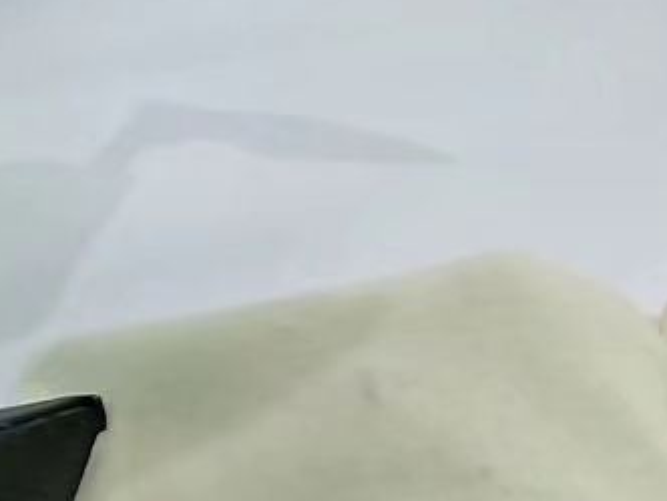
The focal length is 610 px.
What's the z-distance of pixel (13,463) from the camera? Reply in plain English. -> The distance from the camera to pixel (13,463) comes out to 7.8 centimetres.
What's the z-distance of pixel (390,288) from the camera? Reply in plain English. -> The distance from the camera to pixel (390,288) comes out to 10.7 centimetres.
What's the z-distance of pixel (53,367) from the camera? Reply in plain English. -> The distance from the camera to pixel (53,367) comes out to 11.3 centimetres.
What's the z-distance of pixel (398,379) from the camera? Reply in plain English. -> The distance from the camera to pixel (398,379) comes out to 8.8 centimetres.
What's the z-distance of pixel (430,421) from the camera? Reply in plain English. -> The distance from the camera to pixel (430,421) comes out to 8.2 centimetres.
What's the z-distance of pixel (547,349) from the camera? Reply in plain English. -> The distance from the camera to pixel (547,349) comes out to 8.6 centimetres.
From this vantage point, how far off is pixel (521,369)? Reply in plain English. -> Pixel (521,369) sits 8.4 centimetres from the camera.
